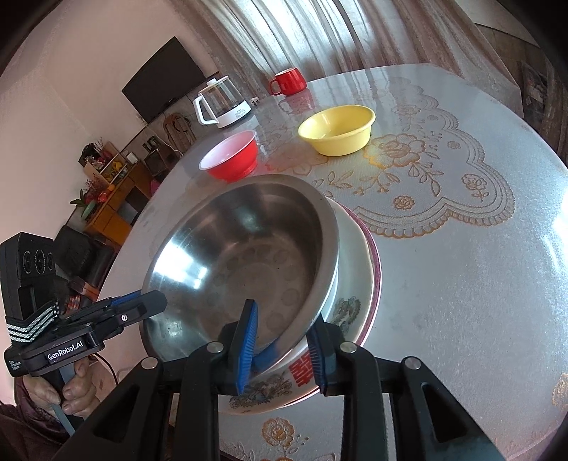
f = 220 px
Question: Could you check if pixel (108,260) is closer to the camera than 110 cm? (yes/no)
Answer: No.

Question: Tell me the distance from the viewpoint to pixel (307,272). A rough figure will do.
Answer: 17 cm.

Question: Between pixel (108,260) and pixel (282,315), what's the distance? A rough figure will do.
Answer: 273 cm.

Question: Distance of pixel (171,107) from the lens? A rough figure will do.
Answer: 180 cm.

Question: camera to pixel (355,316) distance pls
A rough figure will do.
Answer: 12 cm.

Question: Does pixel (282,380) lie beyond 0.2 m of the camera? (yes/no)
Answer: No.

